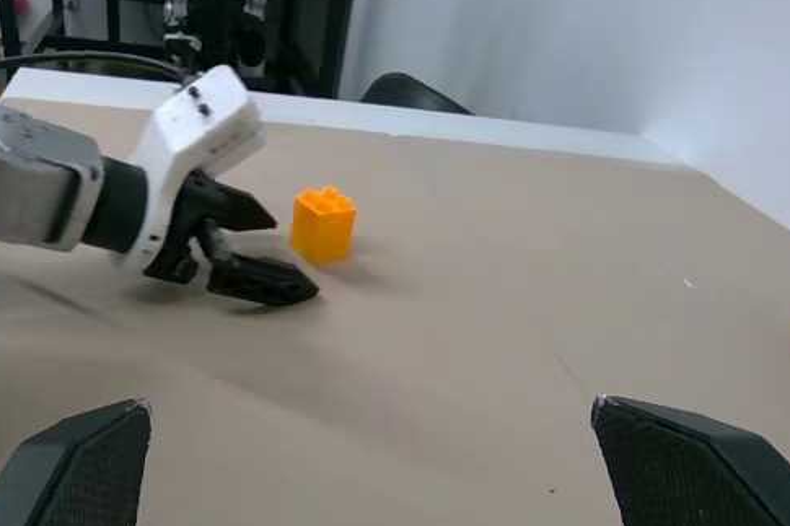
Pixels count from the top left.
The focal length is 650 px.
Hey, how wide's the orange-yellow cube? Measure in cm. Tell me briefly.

Looks like 3.9 centimeters.

